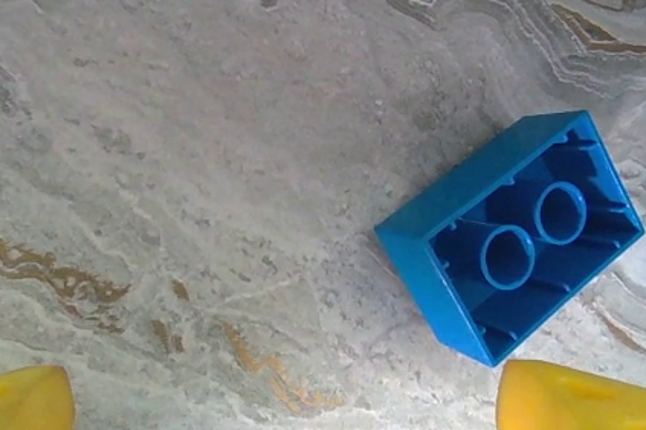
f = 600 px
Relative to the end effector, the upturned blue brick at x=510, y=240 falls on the right.
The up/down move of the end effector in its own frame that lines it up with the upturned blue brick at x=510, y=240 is 0.5 cm up.
